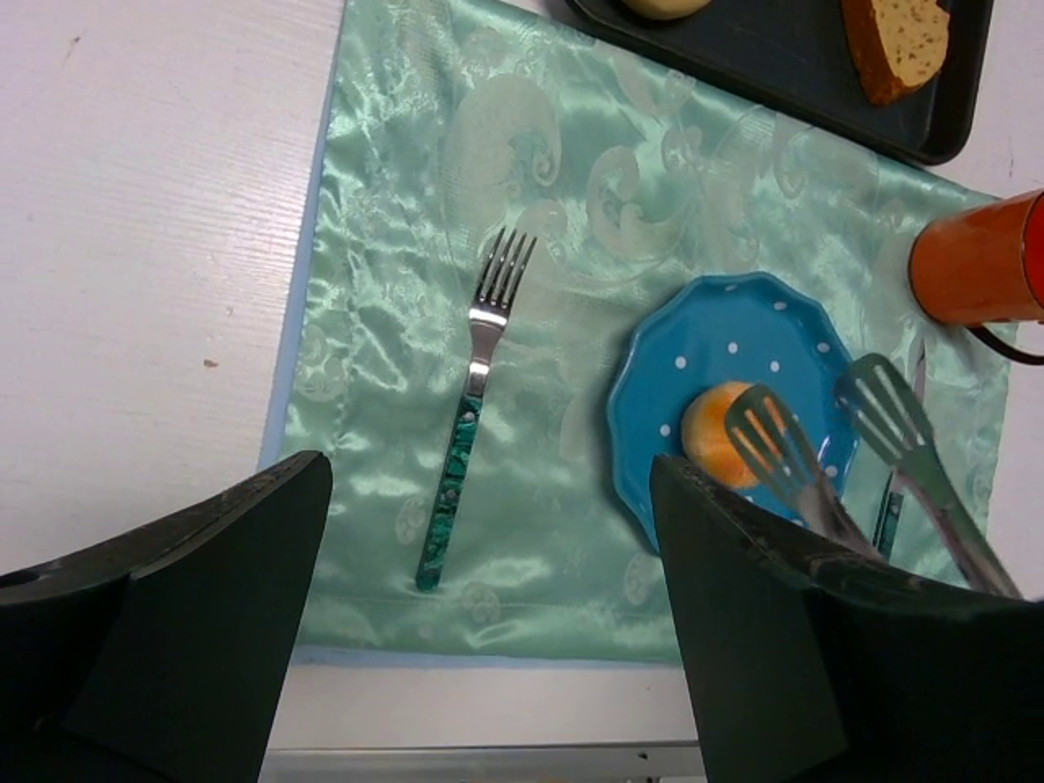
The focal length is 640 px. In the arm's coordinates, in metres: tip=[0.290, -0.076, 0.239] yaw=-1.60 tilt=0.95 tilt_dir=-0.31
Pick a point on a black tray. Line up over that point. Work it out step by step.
Black tray: pixel (777, 53)
Spot straight below the gripper: (361, 432)
Gap right in the image ≈ 0.280 m
Gap up in the image ≈ 0.261 m
Image right, in the arm's axes = (cos(yaw), sin(yaw)) = (cos(-1.60), sin(-1.60)) = (-0.029, -1.000)
Image up, in the arm's axes = (-sin(yaw), cos(yaw)) = (1.000, -0.029)
Move = gap right * image right + gap up * image up = 0.280 * (-0.029, -1.000) + 0.261 * (1.000, -0.029) = (0.253, -0.288) m
Target = tip + move = (0.290, -0.076) + (0.253, -0.288) = (0.543, -0.364) m
Distance to move = sqrt(0.253^2 + (-0.288)^2) = 0.383 m
Lined up before the move (within 0.02 m)? 0.383 >= 0.02, so no
